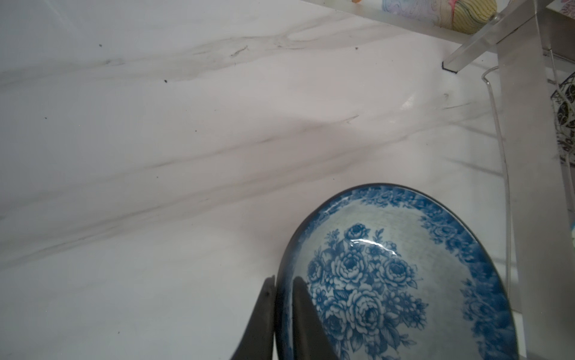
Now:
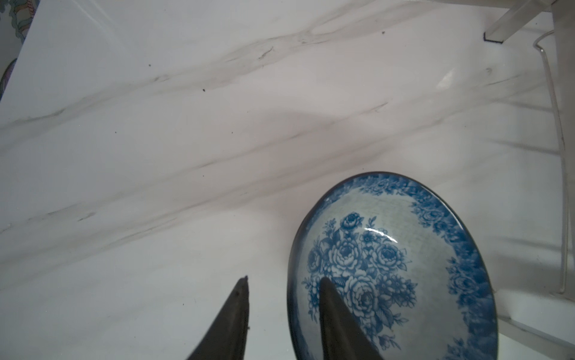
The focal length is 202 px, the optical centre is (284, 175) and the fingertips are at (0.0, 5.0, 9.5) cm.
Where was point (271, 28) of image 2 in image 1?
[247, 27]
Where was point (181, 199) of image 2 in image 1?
[126, 203]
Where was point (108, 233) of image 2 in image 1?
[23, 242]
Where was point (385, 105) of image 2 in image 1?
[356, 118]
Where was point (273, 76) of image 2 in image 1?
[245, 75]
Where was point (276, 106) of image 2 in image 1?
[247, 107]
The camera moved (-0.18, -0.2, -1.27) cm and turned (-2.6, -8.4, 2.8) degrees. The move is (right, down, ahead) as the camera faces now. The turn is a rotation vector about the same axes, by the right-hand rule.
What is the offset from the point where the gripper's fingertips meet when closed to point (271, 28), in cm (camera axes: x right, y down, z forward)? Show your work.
Same point in image 1: (247, 27)
Lens distortion: small
With the camera's turn undone = (247, 27) rotated by (2.6, 8.4, -2.8) degrees = (269, 17)
Disparity in y = 17 - 28 = -11 px
Pixels from centre = 17 - 175 = -158 px
Depth = (focal length * move down - pixels from centre * move ahead) / disparity = (202 * (-0.2) - (-158) * (-1.27)) / (-11) = (-40.4 - 200.66) / (-11) = -241.06 / (-11) = 21.9 cm
Right of the camera: about -1.4 cm
Down from the camera: about -14.9 cm
Offset = (right, down, depth) - fingertips = (-1.4, -14.9, 21.9) - (0.0, 5.0, 9.5) = (-1.4, -19.9, 12.4) cm
Would the fingertips close on that exact spot? no
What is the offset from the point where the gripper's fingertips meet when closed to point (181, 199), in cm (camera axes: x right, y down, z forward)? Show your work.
Same point in image 1: (126, 203)
Lens distortion: small
With the camera's turn undone = (126, 203) rotated by (2.6, 8.4, -2.8) degrees = (171, 198)
Disparity in x = 171 - 181 = -10 px
Pixels from centre = 171 - 284 = -113 px
Depth = (focal length * move right - pixels from centre * move ahead) / disparity = (202 * (-0.18) - (-113) * (-1.27)) / (-10) = (-36.36 - 143.51) / (-10) = -179.87 / (-10) = 18.0 cm
Right of the camera = (x - centre x) * depth / focal length = (181 - 284) * 18.0 / 202 = -9.2 cm
Down from the camera = (y - centre y) * depth / focal length = (199 - 175) * 18.0 / 202 = 2.1 cm
Offset = (right, down, depth) - fingertips = (-9.2, 2.1, 18.0) - (0.0, 5.0, 9.5) = (-9.2, -2.9, 8.5) cm
Would the fingertips close on that exact spot? no
